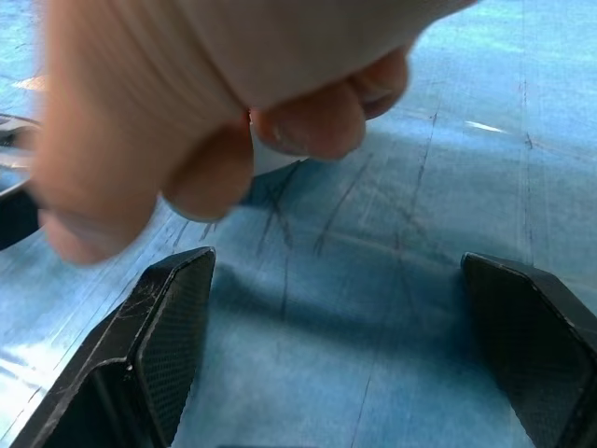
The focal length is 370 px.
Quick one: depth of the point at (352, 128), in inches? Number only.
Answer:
2.8
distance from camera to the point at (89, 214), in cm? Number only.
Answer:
6.3
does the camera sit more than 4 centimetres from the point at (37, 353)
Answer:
yes
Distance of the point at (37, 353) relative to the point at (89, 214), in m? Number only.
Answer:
0.057
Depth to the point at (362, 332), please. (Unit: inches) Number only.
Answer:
3.8
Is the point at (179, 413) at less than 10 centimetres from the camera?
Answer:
yes
